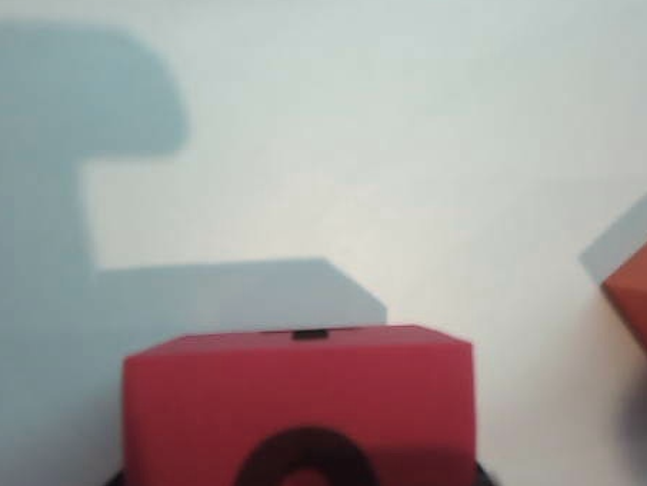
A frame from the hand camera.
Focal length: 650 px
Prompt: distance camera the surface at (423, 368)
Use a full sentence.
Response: The surface at (423, 368) is at a depth of 9.4 centimetres.

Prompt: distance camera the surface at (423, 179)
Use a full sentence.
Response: The surface at (423, 179) is at a depth of 15.9 centimetres.

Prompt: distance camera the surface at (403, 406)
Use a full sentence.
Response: The surface at (403, 406) is at a depth of 9.4 centimetres.

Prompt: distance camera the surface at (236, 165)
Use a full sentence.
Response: The surface at (236, 165) is at a depth of 15.1 centimetres.

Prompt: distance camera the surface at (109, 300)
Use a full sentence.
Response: The surface at (109, 300) is at a depth of 14.8 centimetres.

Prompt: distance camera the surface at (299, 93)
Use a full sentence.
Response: The surface at (299, 93) is at a depth of 15.3 centimetres.

